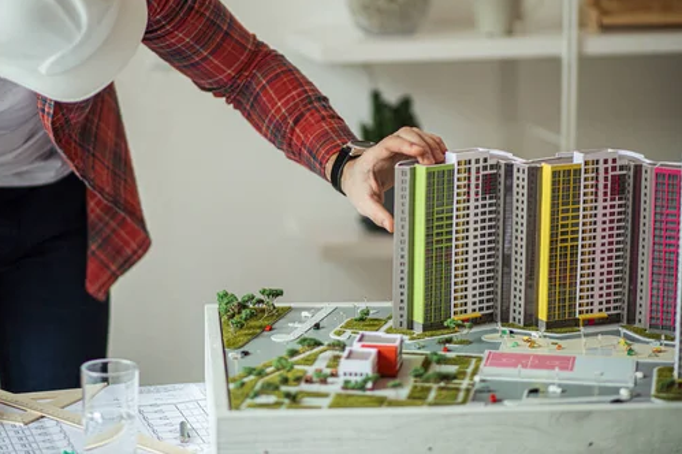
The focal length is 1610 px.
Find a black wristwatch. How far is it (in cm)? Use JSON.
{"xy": [345, 159], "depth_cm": 244.3}
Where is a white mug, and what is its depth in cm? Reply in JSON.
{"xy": [499, 3], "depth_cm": 328.6}
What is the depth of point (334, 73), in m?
3.559
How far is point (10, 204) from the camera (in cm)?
265.7
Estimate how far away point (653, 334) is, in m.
2.268
